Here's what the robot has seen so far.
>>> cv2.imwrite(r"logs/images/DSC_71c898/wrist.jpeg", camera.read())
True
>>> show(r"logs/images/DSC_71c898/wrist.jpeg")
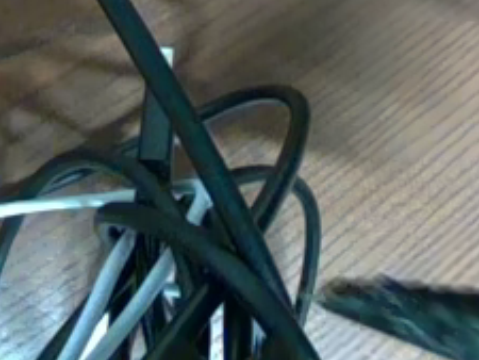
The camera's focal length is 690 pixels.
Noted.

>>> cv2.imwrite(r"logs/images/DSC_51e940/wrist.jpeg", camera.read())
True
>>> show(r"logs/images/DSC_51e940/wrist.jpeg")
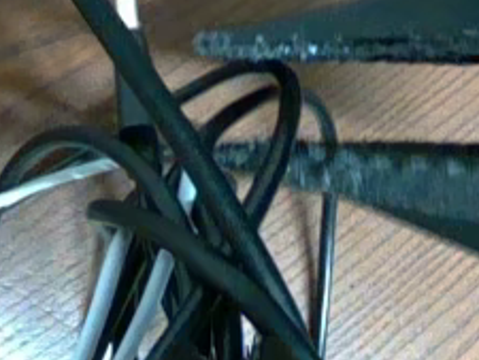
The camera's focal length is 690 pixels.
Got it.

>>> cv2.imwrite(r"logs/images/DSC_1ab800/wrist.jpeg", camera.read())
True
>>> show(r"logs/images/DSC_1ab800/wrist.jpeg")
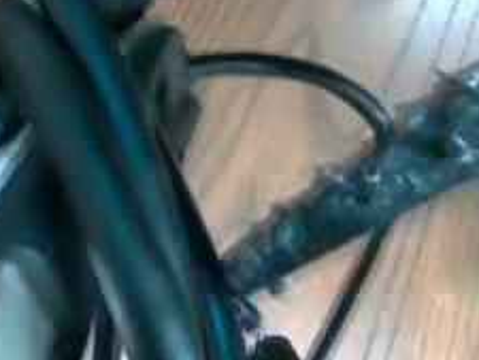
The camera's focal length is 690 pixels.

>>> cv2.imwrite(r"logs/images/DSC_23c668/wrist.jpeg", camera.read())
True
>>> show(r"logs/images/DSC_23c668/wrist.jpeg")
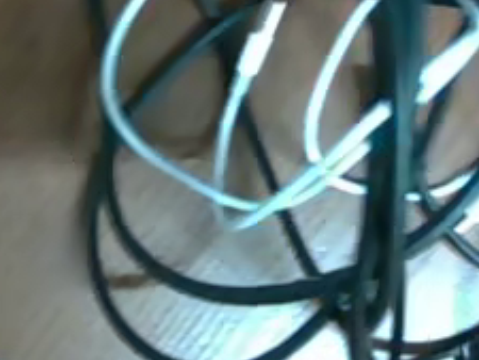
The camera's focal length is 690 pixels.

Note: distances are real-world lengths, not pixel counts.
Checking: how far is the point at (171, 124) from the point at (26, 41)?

Roughly 2.2 in.

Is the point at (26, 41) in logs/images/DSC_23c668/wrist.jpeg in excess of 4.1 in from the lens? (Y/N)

Y

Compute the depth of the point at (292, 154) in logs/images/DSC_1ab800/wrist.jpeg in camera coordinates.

About 11.7 in.

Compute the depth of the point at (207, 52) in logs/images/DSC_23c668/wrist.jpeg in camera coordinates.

Its depth is about 9.5 in.

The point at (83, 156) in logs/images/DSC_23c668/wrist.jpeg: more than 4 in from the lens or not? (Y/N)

Y

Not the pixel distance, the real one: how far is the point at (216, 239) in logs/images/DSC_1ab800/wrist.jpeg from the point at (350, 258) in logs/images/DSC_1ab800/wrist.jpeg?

2.7 in

